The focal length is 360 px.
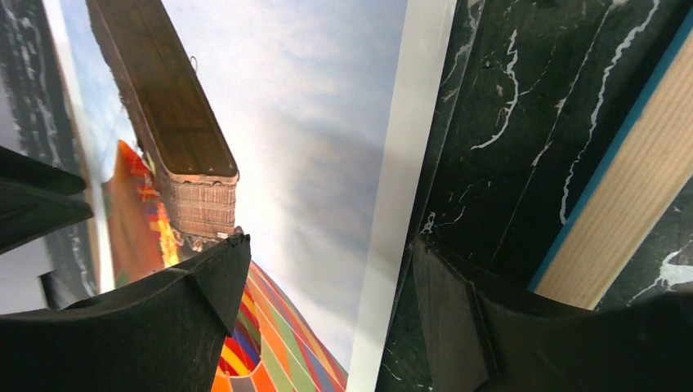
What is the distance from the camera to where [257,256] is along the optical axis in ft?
0.692

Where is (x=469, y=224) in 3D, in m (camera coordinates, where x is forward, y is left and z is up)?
(0.136, -0.047, -0.010)

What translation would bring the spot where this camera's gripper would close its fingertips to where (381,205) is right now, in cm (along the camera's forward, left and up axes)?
(0.3, -2.2, 1.5)

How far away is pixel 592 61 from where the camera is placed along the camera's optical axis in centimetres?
10.1

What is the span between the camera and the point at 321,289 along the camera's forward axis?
0.188 meters

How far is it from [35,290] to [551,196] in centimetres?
66.2

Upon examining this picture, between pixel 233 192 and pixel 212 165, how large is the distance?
22 millimetres

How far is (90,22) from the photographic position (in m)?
0.245

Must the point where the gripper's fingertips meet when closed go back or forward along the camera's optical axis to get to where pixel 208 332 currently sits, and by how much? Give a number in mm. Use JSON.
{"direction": "back", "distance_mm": 46}

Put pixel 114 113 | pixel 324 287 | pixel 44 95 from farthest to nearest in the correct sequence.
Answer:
pixel 44 95, pixel 114 113, pixel 324 287

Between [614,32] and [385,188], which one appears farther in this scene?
[385,188]

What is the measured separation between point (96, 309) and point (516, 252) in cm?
12.7

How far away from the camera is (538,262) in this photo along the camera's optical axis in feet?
0.413

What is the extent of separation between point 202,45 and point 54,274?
495 millimetres

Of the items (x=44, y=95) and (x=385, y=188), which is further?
(x=44, y=95)

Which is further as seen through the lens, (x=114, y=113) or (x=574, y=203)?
(x=114, y=113)

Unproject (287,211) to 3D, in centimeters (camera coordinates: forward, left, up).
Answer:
(18.6, 3.1, -0.6)

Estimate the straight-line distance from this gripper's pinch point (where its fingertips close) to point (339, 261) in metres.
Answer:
0.030

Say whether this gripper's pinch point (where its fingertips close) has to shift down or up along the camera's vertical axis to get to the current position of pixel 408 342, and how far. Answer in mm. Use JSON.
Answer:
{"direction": "down", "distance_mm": 52}

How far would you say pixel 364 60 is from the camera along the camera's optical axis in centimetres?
13.7

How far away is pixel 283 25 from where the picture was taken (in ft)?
0.504

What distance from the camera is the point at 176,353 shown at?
0.276 ft

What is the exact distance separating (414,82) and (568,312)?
0.091 m

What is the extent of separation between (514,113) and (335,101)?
2.77 inches

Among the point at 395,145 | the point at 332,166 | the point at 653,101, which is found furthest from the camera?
the point at 332,166

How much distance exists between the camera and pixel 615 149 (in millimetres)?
103

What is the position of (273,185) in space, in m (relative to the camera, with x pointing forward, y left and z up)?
(0.186, 0.039, 0.007)
